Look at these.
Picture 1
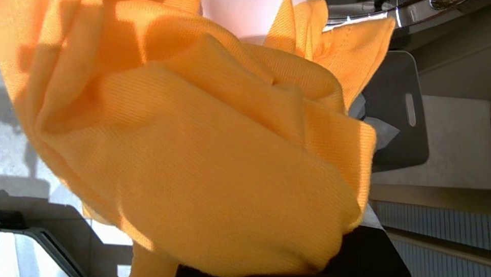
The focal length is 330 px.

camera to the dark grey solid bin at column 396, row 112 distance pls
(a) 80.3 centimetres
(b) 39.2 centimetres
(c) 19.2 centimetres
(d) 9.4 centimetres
a
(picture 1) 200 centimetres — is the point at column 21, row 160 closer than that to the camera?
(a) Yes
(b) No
a
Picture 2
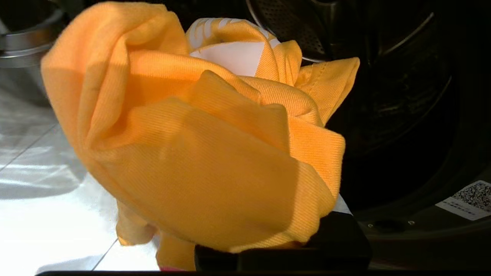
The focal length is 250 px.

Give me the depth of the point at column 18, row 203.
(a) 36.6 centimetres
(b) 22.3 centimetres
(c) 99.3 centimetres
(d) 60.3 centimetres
d
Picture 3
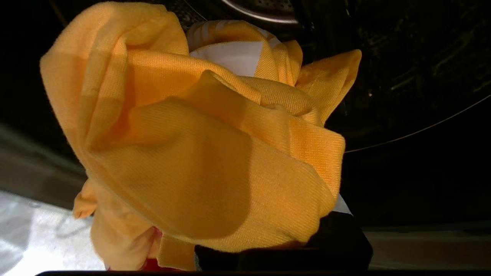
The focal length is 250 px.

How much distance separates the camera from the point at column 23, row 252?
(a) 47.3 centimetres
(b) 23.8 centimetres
a
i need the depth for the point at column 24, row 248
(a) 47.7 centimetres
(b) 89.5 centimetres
a
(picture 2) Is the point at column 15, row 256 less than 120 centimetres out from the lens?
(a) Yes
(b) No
a
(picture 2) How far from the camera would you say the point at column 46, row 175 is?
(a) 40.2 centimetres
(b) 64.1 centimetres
b
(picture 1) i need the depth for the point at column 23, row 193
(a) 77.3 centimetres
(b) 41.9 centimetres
a
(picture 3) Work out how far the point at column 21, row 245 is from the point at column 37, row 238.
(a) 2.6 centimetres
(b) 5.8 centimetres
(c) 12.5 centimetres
a
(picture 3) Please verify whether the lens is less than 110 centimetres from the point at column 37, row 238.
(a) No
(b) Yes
b
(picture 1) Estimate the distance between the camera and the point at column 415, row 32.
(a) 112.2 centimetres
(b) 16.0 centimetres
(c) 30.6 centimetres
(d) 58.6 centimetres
d
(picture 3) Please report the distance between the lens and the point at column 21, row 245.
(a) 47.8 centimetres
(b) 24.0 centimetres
a
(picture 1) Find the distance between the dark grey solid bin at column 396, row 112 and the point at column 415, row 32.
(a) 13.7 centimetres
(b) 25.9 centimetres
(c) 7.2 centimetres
b
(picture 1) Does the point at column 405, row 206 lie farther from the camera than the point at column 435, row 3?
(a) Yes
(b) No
a
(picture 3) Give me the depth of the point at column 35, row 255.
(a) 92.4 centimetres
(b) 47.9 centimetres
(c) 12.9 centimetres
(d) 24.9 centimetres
b
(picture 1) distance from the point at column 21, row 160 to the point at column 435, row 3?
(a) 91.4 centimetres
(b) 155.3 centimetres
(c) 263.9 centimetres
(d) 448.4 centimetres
a
